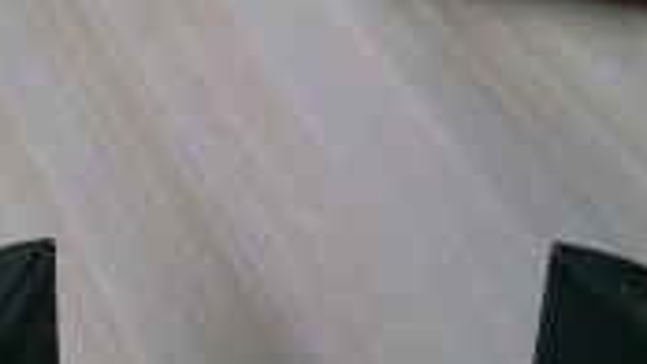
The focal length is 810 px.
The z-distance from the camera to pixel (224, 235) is 17.6 cm.
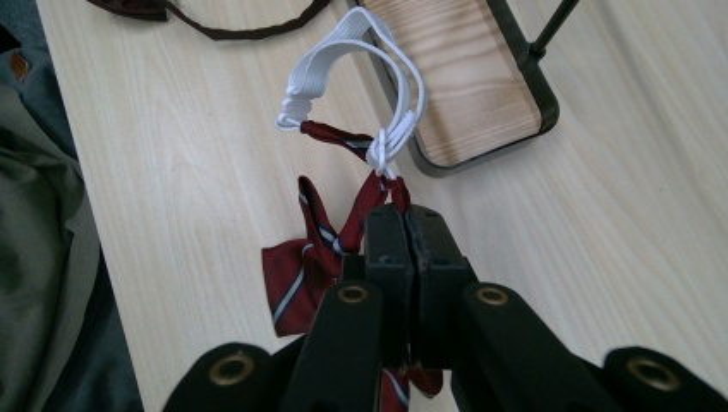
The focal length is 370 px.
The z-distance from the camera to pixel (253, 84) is 28.0 cm.
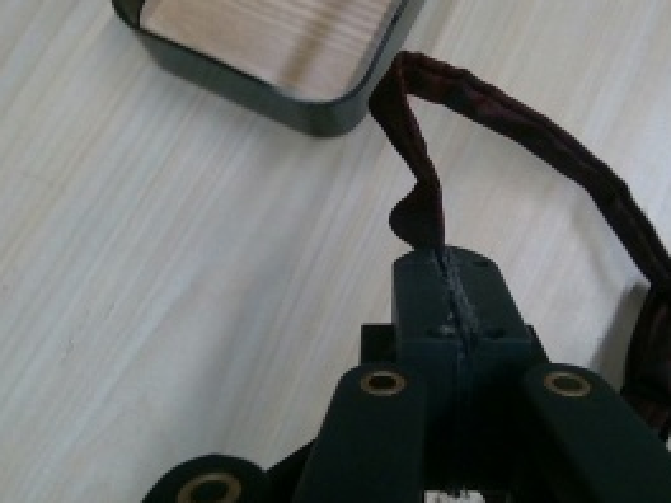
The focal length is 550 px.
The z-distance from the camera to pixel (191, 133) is 22.3 cm.
